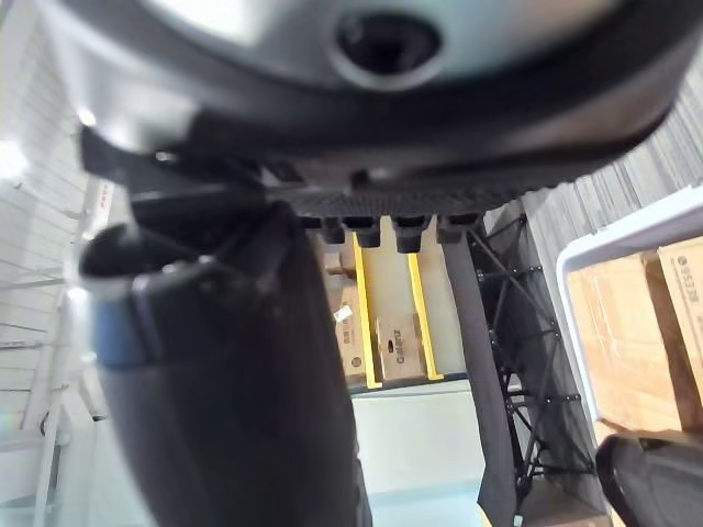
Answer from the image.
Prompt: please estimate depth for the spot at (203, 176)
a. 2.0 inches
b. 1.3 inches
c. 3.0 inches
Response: a.

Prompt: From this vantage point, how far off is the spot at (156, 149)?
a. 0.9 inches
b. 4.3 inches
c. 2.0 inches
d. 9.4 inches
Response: c.

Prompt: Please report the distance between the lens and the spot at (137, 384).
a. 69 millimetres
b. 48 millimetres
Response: b.

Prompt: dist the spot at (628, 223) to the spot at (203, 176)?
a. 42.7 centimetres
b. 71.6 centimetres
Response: a.

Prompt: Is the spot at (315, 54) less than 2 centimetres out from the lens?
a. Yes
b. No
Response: b.

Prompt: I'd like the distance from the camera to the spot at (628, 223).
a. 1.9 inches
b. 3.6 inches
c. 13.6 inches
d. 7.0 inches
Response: c.

